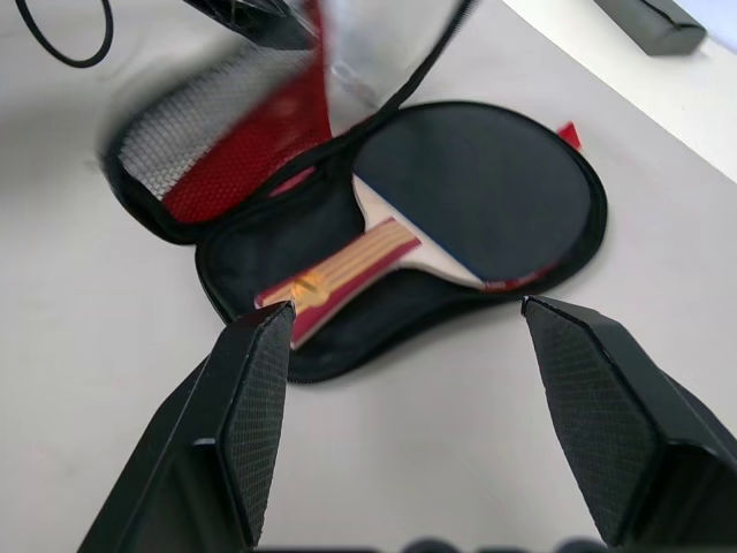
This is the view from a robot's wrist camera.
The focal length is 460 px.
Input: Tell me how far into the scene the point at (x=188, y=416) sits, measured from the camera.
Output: 0.06 metres.
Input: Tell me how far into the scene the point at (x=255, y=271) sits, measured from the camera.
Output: 0.24 metres.
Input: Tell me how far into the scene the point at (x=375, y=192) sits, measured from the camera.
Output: 0.28 metres.
